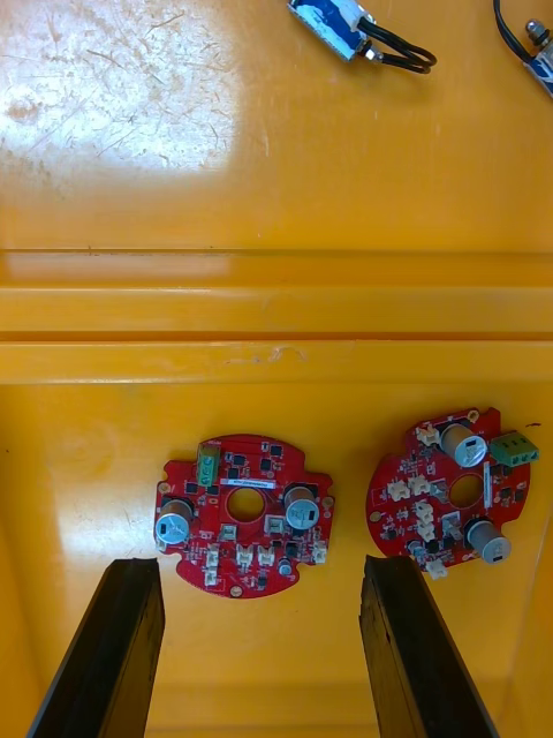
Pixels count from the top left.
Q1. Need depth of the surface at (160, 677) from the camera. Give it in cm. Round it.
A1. 28

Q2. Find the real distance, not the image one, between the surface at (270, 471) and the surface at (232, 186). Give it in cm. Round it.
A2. 14

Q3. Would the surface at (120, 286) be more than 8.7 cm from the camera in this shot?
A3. yes

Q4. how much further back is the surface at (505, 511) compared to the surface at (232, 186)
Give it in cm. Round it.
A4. 5

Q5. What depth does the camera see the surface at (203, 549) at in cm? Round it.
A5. 24

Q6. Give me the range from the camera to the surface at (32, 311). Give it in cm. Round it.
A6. 14

